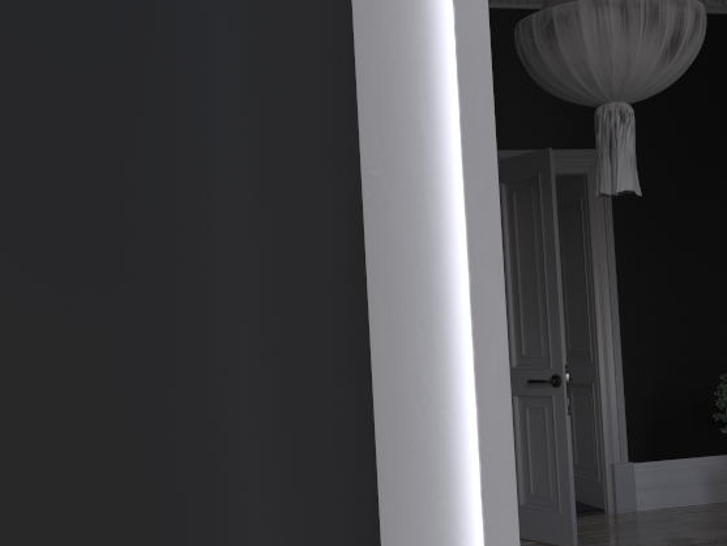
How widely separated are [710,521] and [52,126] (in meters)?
7.14

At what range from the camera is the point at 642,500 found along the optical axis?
318 inches

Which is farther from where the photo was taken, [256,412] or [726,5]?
[726,5]

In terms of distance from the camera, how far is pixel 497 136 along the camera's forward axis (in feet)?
26.2

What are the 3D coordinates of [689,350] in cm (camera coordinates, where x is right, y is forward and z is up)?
(232, 830, -55)

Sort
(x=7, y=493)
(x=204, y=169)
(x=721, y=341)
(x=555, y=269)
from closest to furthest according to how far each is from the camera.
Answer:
(x=7, y=493) < (x=204, y=169) < (x=555, y=269) < (x=721, y=341)

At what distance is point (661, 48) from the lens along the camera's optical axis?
15.0 ft

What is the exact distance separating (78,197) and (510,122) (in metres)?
7.11

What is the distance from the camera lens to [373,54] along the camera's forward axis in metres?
1.13

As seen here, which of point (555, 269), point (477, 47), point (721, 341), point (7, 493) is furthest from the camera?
point (721, 341)

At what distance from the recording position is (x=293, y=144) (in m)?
1.16

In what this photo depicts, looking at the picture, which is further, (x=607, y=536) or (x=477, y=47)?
(x=607, y=536)

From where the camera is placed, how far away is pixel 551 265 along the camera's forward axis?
273 inches

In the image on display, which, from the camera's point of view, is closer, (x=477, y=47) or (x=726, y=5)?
(x=477, y=47)

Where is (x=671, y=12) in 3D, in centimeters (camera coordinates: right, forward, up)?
(120, 455, 102)

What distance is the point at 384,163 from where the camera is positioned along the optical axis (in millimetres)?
1107

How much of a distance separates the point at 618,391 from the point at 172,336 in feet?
23.9

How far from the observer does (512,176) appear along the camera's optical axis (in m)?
7.24

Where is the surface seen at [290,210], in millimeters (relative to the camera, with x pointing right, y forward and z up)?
(-73, 1156, 62)

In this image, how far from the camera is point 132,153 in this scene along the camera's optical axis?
1114 mm

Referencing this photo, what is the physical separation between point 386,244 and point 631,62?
12.2 ft

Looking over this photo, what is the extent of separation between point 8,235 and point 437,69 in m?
0.43

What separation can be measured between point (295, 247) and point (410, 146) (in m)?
0.18
